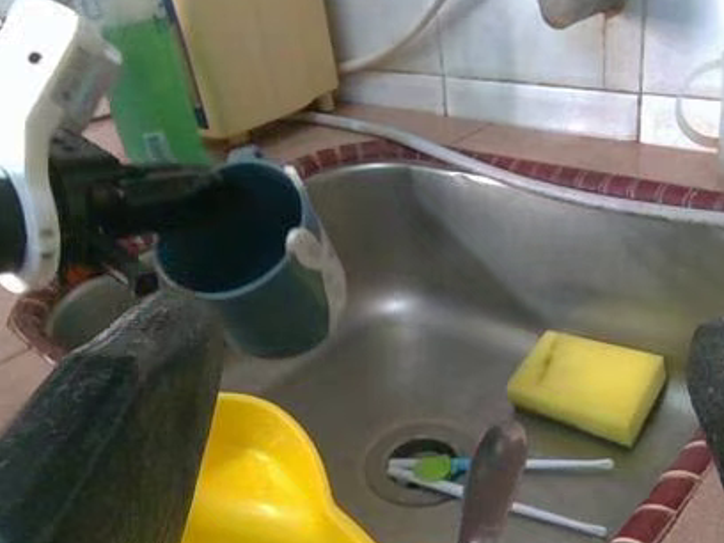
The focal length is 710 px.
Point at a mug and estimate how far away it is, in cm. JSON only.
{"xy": [284, 290], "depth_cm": 34.3}
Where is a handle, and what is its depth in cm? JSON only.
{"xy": [691, 132], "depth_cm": 50.3}
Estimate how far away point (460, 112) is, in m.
0.650
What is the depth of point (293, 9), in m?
0.649
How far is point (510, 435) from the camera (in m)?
0.210
